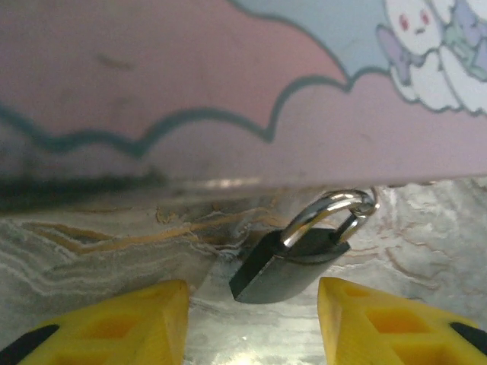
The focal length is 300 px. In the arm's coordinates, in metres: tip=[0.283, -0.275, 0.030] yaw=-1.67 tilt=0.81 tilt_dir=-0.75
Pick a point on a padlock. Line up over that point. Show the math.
Padlock: pixel (291, 256)
Where the gripper would land: (251, 295)
Offset right in the image ≈ 0.003 m
Offset up in the image ≈ 0.013 m
Image right, in the arm's axes = (cos(yaw), sin(yaw)) = (cos(-1.67), sin(-1.67)) = (-0.099, -0.995)
Image up, in the arm's axes = (-sin(yaw), cos(yaw)) = (0.995, -0.099)
Move = offset right · image right + offset up · image up = 0.003 · (-0.099, -0.995) + 0.013 · (0.995, -0.099) = (0.013, -0.004) m
New position = tip + move = (0.283, -0.275) + (0.013, -0.004) = (0.296, -0.279) m
Distance to move = √(0.013² + (-0.004)²) = 0.014 m
Lined up already (within 0.02 m)? 0.014 < 0.02, so yes
